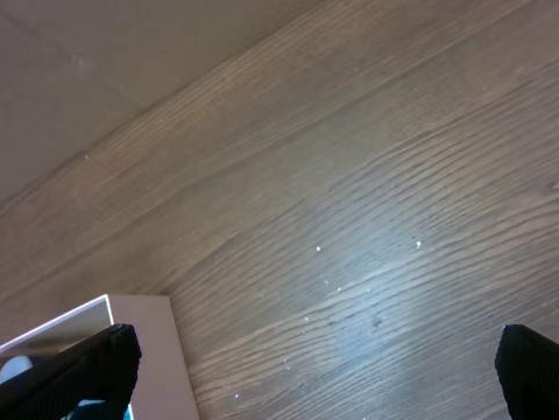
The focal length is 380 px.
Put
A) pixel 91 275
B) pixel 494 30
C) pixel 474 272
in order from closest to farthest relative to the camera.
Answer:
pixel 474 272
pixel 494 30
pixel 91 275

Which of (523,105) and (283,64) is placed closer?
(523,105)

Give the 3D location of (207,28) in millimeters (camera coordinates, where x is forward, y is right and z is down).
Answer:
(510, -94, -241)

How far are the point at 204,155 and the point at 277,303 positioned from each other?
23.1 cm

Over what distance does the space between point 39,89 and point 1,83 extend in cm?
3.7

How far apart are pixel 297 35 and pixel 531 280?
42.8 cm

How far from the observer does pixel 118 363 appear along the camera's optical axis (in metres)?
0.091

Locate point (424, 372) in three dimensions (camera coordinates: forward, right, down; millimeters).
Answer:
(372, 148, 166)

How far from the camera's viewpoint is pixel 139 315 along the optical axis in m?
0.438

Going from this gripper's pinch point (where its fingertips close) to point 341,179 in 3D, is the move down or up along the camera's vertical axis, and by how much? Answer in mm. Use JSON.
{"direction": "up", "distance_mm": 72}

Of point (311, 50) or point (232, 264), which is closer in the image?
point (232, 264)

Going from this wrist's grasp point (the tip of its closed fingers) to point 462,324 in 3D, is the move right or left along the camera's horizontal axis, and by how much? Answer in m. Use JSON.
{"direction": "right", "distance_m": 0.179}

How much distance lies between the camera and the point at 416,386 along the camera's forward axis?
0.371 meters

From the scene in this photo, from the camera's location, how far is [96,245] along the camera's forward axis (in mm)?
569

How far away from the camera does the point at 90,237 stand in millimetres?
578

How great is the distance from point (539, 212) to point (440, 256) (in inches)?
4.31

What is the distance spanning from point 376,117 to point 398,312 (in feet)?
0.765

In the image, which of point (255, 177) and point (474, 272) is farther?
point (255, 177)

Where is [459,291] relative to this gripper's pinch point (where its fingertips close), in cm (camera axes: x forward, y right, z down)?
(28.3, 17.9, 5.0)

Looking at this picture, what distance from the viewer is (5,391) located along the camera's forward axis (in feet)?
0.217

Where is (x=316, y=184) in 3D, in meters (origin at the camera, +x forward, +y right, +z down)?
(0.467, 0.047, -0.031)

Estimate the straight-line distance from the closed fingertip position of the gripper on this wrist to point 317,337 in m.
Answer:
0.345

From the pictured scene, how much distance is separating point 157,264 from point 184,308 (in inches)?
2.93

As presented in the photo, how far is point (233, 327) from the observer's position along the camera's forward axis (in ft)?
1.513

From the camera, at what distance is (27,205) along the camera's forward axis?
0.641m

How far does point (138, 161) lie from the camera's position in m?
0.579

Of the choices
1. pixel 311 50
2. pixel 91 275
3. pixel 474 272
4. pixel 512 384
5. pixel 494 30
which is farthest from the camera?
pixel 91 275
